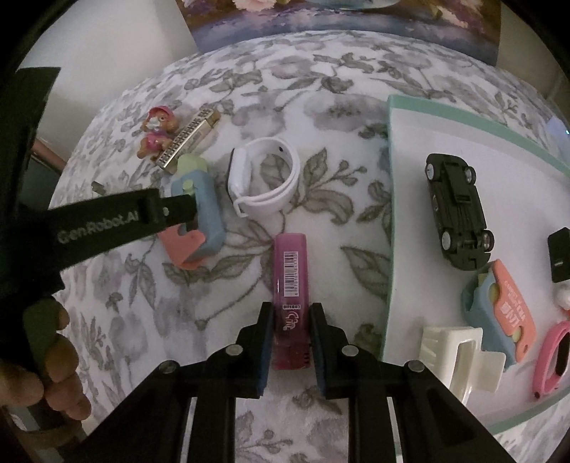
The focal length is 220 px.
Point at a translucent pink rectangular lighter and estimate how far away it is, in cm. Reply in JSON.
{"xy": [291, 339], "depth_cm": 11.4}
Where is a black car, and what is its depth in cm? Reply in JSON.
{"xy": [466, 242], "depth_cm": 9.0}
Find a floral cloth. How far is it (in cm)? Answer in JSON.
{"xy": [317, 90], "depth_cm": 17.4}
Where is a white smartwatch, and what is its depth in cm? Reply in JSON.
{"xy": [268, 203], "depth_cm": 13.3}
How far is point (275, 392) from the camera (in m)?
0.12
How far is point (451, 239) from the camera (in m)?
0.09
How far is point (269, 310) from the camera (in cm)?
10.9
